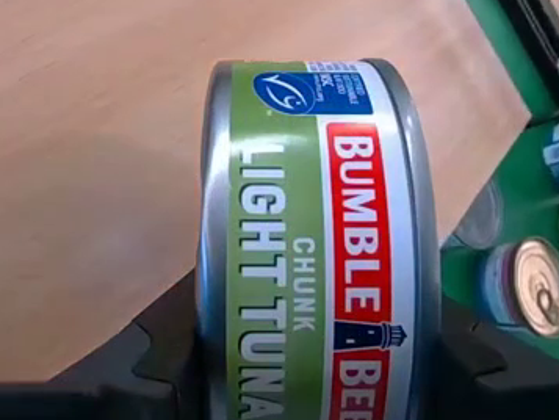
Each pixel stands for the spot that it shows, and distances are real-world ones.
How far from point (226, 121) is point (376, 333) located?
3.7cm

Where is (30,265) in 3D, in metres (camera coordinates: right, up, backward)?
(-0.064, -0.014, -0.126)

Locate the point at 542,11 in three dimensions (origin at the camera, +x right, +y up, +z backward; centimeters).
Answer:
(32.2, 24.3, -63.1)

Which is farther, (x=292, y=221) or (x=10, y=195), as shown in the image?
(x=10, y=195)

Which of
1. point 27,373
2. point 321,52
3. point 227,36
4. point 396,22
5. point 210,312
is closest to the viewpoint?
point 210,312

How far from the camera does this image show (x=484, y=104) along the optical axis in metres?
0.262

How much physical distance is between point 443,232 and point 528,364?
6.49 inches

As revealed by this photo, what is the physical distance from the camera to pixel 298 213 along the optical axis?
71 millimetres

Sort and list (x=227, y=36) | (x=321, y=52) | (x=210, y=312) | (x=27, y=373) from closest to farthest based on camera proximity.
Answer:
(x=210, y=312) → (x=27, y=373) → (x=227, y=36) → (x=321, y=52)

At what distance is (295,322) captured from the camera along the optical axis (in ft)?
0.226

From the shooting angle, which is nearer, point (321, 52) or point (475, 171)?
point (321, 52)

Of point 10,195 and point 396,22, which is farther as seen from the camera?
point 396,22

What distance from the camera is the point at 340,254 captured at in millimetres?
70

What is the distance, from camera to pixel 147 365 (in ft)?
0.202

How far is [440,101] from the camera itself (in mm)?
241

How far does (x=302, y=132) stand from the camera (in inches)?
3.00

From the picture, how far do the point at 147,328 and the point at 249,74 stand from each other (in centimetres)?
4.3

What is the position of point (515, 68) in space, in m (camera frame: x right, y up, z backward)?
(0.272, 0.164, -0.595)

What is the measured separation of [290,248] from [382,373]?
21 mm

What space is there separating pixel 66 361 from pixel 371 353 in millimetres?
90

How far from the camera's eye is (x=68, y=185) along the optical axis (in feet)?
0.443

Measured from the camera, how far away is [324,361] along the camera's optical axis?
0.070m
